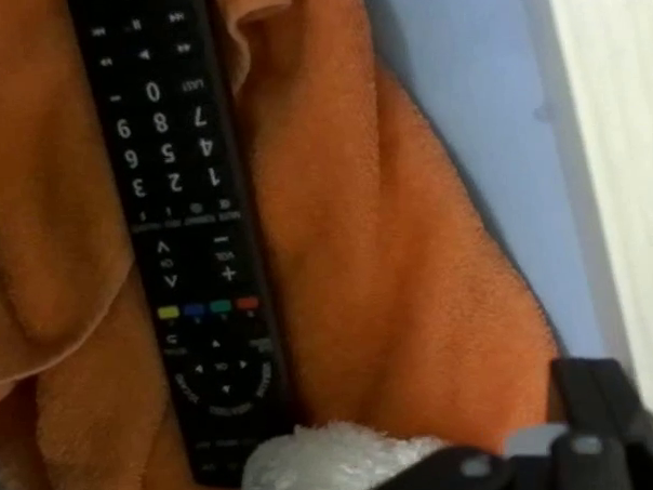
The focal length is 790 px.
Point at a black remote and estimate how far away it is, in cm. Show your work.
Pixel: (171, 185)
Opposite edges: (124, 218), (249, 185)
Apparent size = √((249 - 124)² + (218 - 185)²) = 129 px
Real size ≈ 4.9 cm
Distance = focal length · real size / apparent size = 790 · 4.9 / 129 = 30.0 cm
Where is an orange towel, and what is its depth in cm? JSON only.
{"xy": [410, 292], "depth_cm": 30.6}
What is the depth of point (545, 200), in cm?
30.1
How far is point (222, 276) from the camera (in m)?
0.29
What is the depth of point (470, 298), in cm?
30.6
